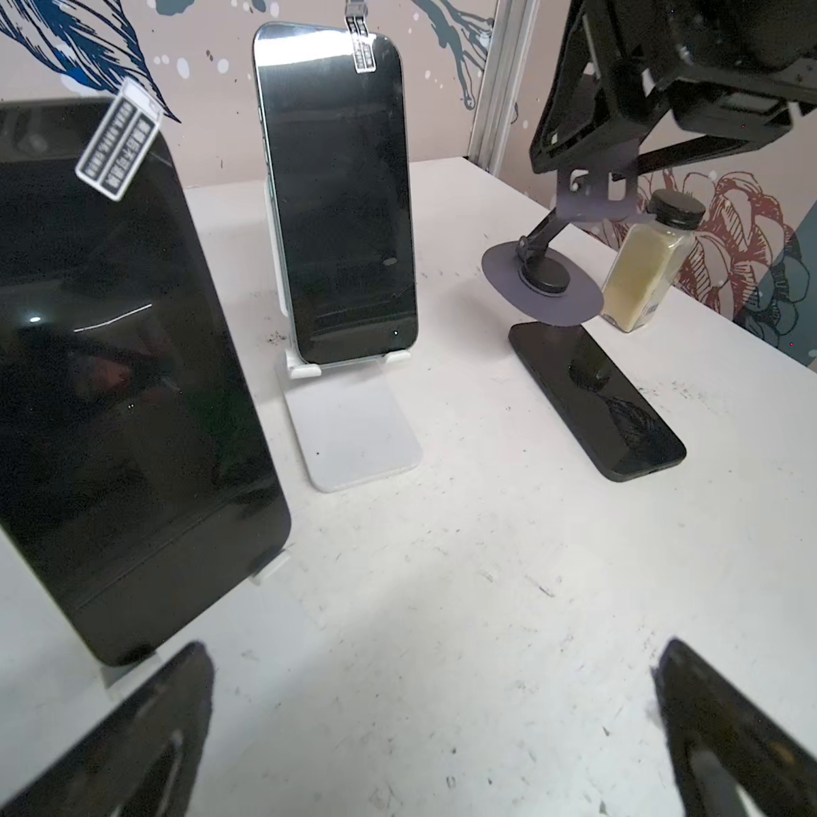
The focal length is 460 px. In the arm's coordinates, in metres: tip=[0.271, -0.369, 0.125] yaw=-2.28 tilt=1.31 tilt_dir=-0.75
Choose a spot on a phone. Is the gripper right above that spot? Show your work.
Phone: at (331, 111)
Where the gripper would land: (373, 789)
Error right in the image ~ -0.053 m
Error up in the image ~ 0.213 m
Image right, in the arm's axes = (cos(yaw), sin(yaw)) = (cos(-2.28), sin(-2.28)) = (-0.651, -0.759)
Image up, in the arm's axes = (-sin(yaw), cos(yaw)) = (0.759, -0.651)
Move = error right * image right + error up * image up = -0.053 * (-0.651, -0.759) + 0.213 * (0.759, -0.651) = (0.196, -0.098) m
New position = tip + move = (0.271, -0.369) + (0.196, -0.098) = (0.467, -0.467) m
Length of the move = sqrt(0.196**2 + (-0.098)**2) = 0.219 m
Lined up (within 0.02 m)? 0.219 >= 0.02, so no
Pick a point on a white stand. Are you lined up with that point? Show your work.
White stand: at (359, 444)
Where the gripper would land: (373, 789)
Error right in the image ~ -0.022 m
Error up in the image ~ 0.150 m
Image right, in the arm's axes = (cos(yaw), sin(yaw)) = (cos(-2.28), sin(-2.28)) = (-0.651, -0.759)
Image up, in the arm's axes = (-sin(yaw), cos(yaw)) = (0.759, -0.651)
Move = error right * image right + error up * image up = -0.022 * (-0.651, -0.759) + 0.150 * (0.759, -0.651) = (0.128, -0.081) m
New position = tip + move = (0.271, -0.369) + (0.128, -0.081) = (0.399, -0.450) m
Length of the move = sqrt(0.128**2 + (-0.081)**2) = 0.151 m
Lined up (within 0.02 m)? 0.151 >= 0.02, so no
